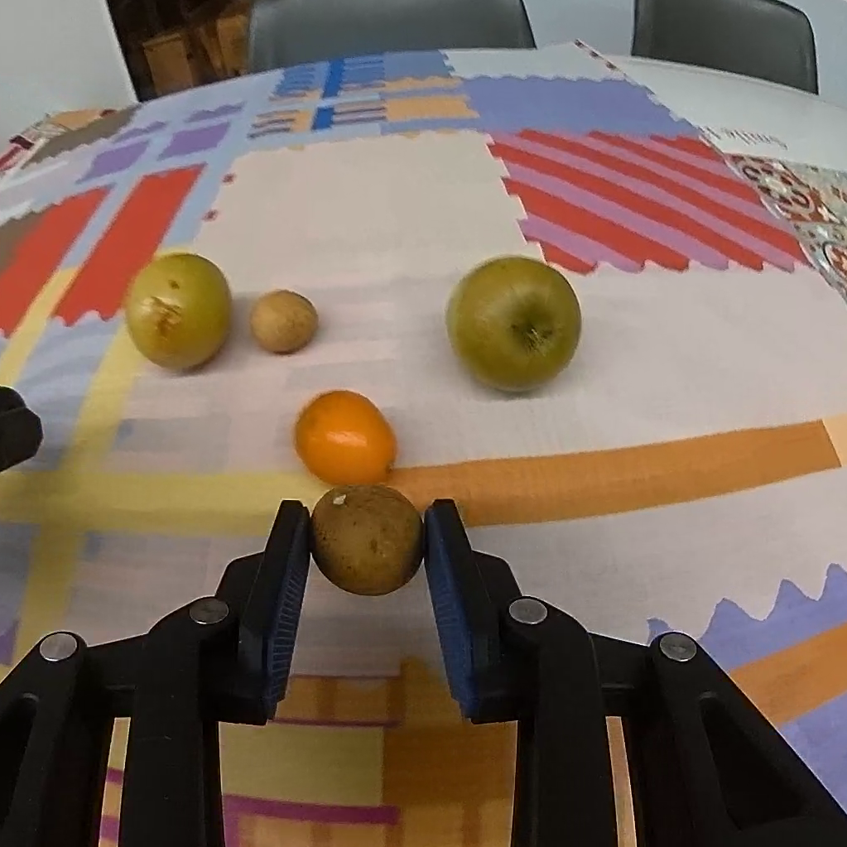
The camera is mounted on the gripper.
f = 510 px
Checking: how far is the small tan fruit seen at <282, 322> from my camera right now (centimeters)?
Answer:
roughly 20.1 cm
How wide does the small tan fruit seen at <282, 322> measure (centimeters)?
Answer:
roughly 2.8 cm
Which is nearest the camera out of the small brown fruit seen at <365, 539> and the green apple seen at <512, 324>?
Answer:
the small brown fruit
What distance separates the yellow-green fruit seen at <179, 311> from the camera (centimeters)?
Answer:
roughly 18.5 cm
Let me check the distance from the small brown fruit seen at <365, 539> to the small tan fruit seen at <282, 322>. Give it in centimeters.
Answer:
roughly 11.7 cm
